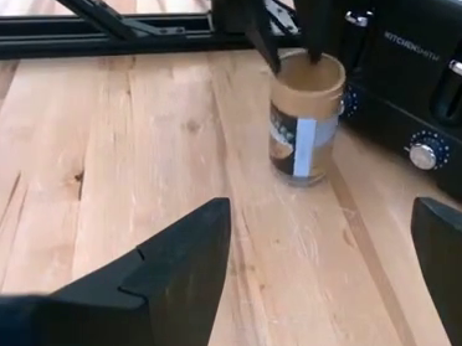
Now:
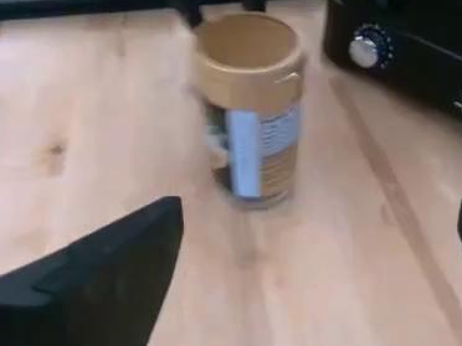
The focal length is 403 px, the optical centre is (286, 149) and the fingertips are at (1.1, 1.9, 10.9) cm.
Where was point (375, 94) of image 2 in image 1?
[343, 137]
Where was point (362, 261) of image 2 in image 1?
[327, 273]
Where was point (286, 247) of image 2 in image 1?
[267, 261]
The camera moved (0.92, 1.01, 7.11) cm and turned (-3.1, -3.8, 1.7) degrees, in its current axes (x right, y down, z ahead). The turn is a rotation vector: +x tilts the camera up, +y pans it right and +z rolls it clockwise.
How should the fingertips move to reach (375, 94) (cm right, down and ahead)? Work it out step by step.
Match in image 1: (343, 137)
Lens distortion: small
Corrected for the turn = (343, 137) rotated by (3.1, 3.8, -1.7) degrees = (370, 113)
Disparity in y = 113 - 94 = 19 px
Pixels from centre = 113 - 149 = -36 px
Depth = (focal length * move down - pixels from centre * move ahead) / disparity = (403 * 1.01 - (-36) * 7.11) / 19 = (407.03 - (-255.96)) / 19 = 662.99 / 19 = 34.9 cm
Right of the camera = (x - centre x) * depth / focal length = (375 - 286) * 34.9 / 403 = 7.7 cm
Down from the camera = (y - centre y) * depth / focal length = (94 - 149) * 34.9 / 403 = -4.8 cm
Offset = (right, down, depth) - fingertips = (7.7, -4.8, 34.9) - (1.1, 1.9, 10.9) = (6.6, -6.7, 24.0) cm
Between the fingers? no
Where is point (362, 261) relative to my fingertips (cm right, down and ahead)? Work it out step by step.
Match in image 1: (327, 273)
Lens distortion: small
Corrected for the turn = (327, 273) rotated by (3.1, 3.8, -1.7) degrees = (357, 249)
Disparity in y = 249 - 261 = -12 px
Pixels from centre = 249 - 149 = 100 px
Depth = (focal length * move down - pixels from centre * move ahead) / disparity = (403 * 1.01 - 100 * 7.11) / (-12) = (407.03 - 711) / (-12) = -303.97 / (-12) = 25.3 cm
Right of the camera = (x - centre x) * depth / focal length = (362 - 286) * 25.3 / 403 = 4.8 cm
Down from the camera = (y - centre y) * depth / focal length = (261 - 149) * 25.3 / 403 = 7.0 cm
Offset = (right, down, depth) - fingertips = (4.8, 7.0, 25.3) - (1.1, 1.9, 10.9) = (3.7, 5.1, 14.4) cm
Between the fingers? no
